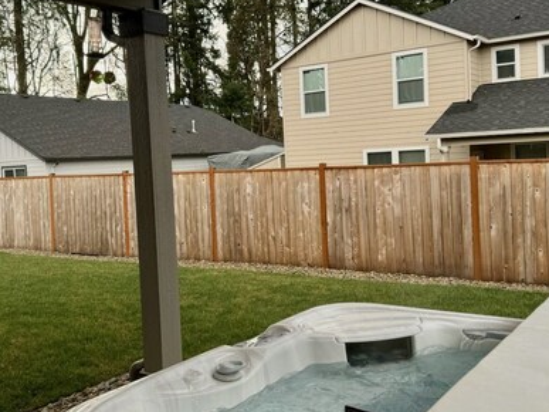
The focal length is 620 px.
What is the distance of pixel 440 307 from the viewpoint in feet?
16.8

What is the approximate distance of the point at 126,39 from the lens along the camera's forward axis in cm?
302

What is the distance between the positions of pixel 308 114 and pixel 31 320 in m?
6.88

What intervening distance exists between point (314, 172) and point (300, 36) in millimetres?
10665

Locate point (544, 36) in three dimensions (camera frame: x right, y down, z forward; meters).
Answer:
(3.98, -2.52, 9.23)

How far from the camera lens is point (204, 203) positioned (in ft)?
26.4

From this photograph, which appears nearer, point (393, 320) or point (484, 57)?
point (393, 320)

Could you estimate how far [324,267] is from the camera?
7.13 metres

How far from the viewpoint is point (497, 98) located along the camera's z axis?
936cm

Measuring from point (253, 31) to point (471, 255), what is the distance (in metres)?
12.4

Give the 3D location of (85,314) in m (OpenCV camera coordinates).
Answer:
(-1.66, 0.95, 5.37)

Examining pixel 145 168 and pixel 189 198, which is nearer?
pixel 145 168

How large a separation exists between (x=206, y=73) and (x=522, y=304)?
571 inches

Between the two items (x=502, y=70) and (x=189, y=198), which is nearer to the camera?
(x=189, y=198)

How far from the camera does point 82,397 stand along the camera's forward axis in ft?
11.2

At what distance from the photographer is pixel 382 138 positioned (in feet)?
33.6

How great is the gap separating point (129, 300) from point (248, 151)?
943cm

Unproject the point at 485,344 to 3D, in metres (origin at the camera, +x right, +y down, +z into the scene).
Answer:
(1.01, 0.66, 3.01)

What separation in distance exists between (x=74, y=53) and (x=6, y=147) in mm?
3270

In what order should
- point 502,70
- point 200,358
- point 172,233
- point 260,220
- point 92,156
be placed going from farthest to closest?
point 92,156
point 502,70
point 260,220
point 172,233
point 200,358

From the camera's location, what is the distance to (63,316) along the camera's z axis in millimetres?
5347

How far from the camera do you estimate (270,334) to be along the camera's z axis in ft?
9.78

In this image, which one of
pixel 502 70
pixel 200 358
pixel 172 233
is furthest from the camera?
pixel 502 70
